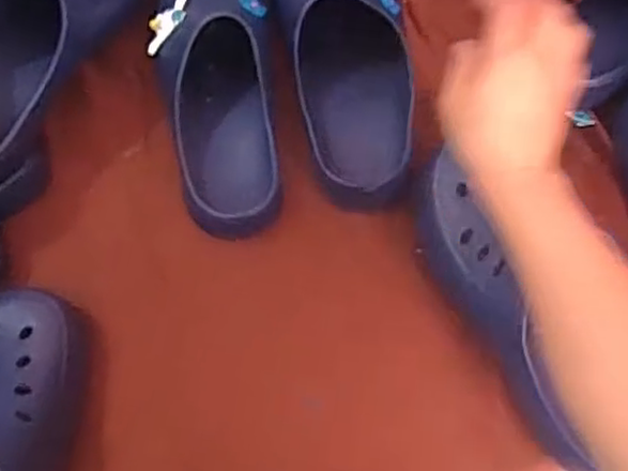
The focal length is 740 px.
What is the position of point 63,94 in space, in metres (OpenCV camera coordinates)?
(-0.241, -0.136, 0.714)

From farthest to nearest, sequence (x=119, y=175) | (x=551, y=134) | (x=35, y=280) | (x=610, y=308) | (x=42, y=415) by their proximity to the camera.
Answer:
(x=119, y=175), (x=35, y=280), (x=42, y=415), (x=551, y=134), (x=610, y=308)

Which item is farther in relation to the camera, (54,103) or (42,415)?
(54,103)

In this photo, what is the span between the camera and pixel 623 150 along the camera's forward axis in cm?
66.4

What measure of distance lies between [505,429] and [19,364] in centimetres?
35.8

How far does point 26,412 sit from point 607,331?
14.75 inches

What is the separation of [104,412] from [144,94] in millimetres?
310

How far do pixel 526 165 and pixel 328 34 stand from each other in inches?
14.07

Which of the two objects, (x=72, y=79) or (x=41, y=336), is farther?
(x=72, y=79)

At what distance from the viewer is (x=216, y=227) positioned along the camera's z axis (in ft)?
2.07

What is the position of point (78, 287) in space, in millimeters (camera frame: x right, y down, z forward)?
(-193, 42, 612)

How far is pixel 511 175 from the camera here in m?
0.45

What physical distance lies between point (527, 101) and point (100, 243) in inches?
14.69

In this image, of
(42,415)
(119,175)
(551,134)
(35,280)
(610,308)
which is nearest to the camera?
(610,308)

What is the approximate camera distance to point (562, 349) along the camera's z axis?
0.42 meters

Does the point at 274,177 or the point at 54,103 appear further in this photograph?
the point at 54,103

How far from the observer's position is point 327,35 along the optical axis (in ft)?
2.44

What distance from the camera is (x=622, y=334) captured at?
39.3 cm

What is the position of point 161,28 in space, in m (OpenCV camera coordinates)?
(-0.139, -0.188, 0.669)

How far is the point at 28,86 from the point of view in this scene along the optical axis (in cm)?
62.5

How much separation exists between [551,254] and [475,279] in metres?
0.15

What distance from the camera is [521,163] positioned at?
447 millimetres

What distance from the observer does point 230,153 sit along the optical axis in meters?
0.64
